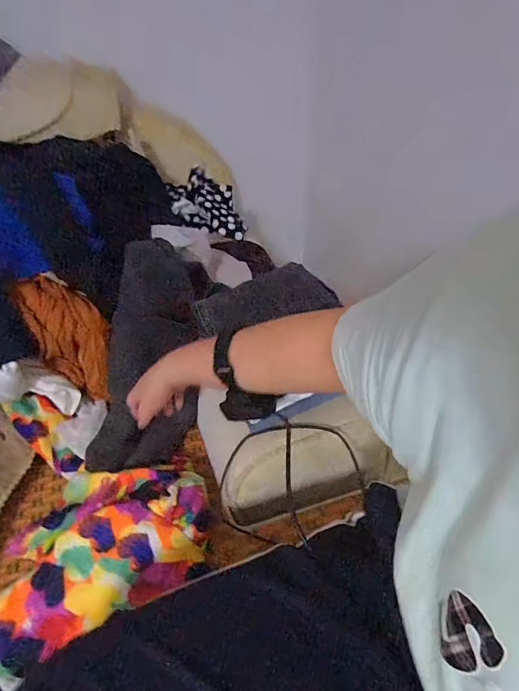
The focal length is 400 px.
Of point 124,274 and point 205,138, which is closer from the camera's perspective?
point 124,274

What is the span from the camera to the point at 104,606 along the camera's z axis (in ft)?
1.70

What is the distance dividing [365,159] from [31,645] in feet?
5.26

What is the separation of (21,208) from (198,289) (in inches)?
14.65

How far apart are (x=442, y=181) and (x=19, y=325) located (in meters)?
1.41

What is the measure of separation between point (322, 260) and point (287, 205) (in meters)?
0.35

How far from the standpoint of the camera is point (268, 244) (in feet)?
6.54

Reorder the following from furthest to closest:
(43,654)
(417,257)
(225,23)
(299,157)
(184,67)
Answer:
(417,257)
(299,157)
(184,67)
(225,23)
(43,654)

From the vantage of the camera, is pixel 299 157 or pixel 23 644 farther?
pixel 299 157

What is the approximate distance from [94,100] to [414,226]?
3.887ft

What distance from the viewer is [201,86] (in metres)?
1.39

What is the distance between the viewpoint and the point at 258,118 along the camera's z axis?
57.67 inches

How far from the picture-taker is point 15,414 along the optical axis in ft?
2.32

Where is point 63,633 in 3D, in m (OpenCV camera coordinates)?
(-0.261, 0.385, 0.493)

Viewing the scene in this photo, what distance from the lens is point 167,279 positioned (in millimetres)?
831

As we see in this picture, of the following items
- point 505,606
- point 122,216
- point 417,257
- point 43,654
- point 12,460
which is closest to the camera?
point 505,606

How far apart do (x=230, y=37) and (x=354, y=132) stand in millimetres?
458

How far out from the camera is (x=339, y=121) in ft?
4.56

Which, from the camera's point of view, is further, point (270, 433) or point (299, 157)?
point (299, 157)

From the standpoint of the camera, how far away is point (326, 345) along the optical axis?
0.45 metres

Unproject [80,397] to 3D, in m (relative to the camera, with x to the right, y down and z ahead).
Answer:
(-0.339, 0.105, 0.760)

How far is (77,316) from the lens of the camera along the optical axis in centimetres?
74.4

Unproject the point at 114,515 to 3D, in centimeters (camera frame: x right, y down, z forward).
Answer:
(-20.8, 24.7, 55.1)
